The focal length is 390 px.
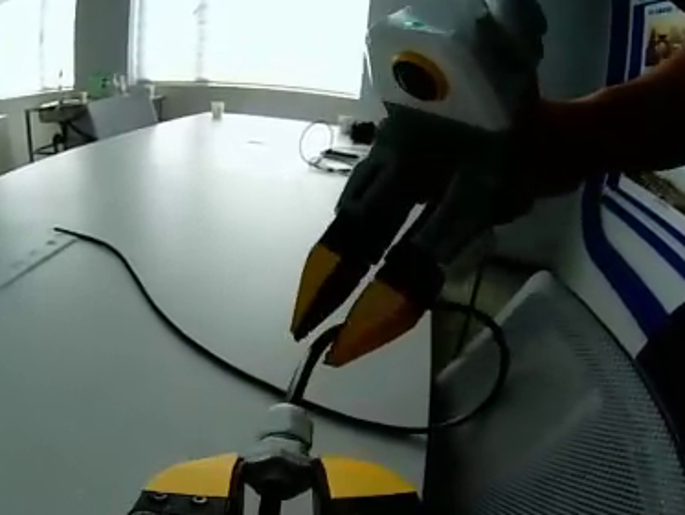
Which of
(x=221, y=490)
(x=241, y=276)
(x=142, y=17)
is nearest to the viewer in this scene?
(x=221, y=490)

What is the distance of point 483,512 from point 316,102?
2.485m

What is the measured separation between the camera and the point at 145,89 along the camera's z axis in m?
2.529

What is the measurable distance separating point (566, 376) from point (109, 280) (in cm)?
53.2

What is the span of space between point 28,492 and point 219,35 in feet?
9.430

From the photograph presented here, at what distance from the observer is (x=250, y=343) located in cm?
40.3

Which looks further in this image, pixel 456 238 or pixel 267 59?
pixel 267 59

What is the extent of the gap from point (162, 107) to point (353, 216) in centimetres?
296.9

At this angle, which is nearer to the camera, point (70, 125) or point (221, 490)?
point (221, 490)

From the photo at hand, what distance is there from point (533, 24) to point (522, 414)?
0.897 ft

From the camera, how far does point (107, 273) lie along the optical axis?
471 millimetres

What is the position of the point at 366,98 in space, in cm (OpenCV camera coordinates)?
(17.7, -100.2, 232.4)

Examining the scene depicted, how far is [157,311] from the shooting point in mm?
420

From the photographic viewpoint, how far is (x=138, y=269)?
1.617 ft

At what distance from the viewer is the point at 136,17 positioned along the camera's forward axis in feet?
7.679

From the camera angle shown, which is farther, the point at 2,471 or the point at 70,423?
the point at 70,423

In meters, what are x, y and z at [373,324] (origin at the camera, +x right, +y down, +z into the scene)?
(0.014, 0.030, 0.173)

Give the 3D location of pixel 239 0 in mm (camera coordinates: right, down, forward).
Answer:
(-629, -1810, 2227)

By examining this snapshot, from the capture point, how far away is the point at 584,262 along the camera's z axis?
2043mm

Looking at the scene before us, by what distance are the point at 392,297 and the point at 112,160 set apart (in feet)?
3.647

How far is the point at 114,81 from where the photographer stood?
2509 mm

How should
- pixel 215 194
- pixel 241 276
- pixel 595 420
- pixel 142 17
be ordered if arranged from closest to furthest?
pixel 595 420 → pixel 241 276 → pixel 215 194 → pixel 142 17

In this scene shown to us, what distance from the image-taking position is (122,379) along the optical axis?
31.7 cm
